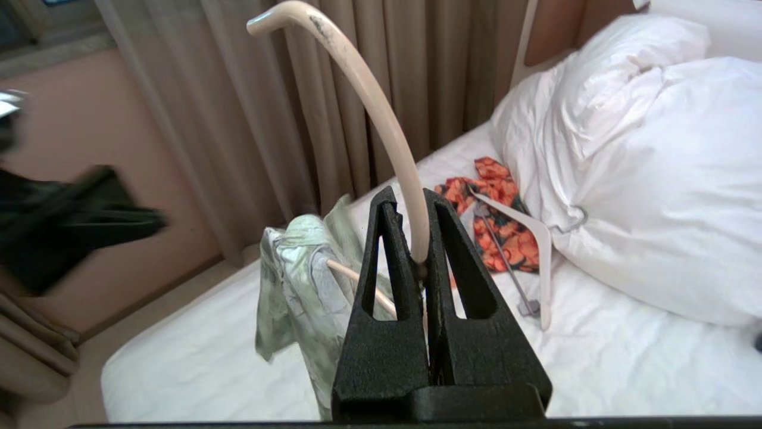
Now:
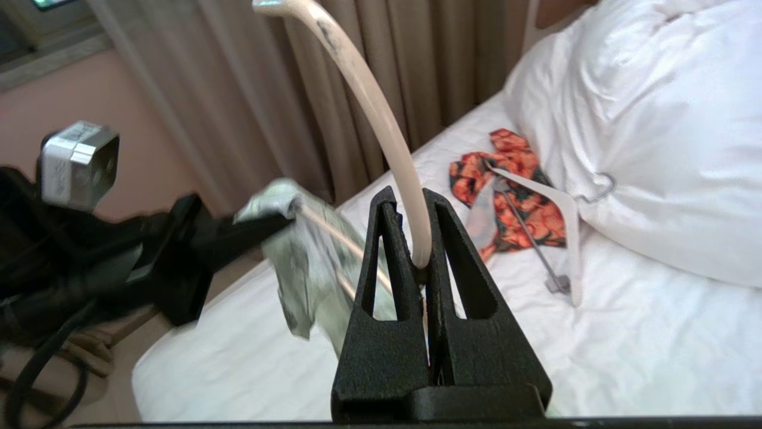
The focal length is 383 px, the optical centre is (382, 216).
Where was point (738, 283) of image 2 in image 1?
[693, 317]
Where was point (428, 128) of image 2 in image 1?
[417, 150]
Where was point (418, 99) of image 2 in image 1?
[409, 121]
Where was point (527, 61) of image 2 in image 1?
[513, 95]
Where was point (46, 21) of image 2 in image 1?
[52, 16]
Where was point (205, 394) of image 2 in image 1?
[176, 395]
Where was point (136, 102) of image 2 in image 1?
[132, 101]
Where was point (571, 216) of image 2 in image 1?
[545, 244]
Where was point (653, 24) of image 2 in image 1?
[627, 73]
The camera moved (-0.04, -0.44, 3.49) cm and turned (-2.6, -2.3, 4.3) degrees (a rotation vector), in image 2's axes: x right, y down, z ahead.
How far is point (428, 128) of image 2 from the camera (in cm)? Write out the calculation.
Same point in image 1: (417, 150)
Lens distortion: small
Corrected for the turn = (417, 150) rotated by (2.6, 2.3, -4.3) degrees = (427, 129)
Disparity in x = 427 - 428 = -1 px, too small to triangulate
Depth ≈ 204.4 cm
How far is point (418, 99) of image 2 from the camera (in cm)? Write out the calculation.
Same point in image 1: (409, 121)
Lens distortion: small
Corrected for the turn = (409, 121) rotated by (2.6, 2.3, -4.3) degrees = (417, 100)
Disparity in x = 417 - 418 = -1 px, too small to triangulate
Depth ≈ 193.0 cm
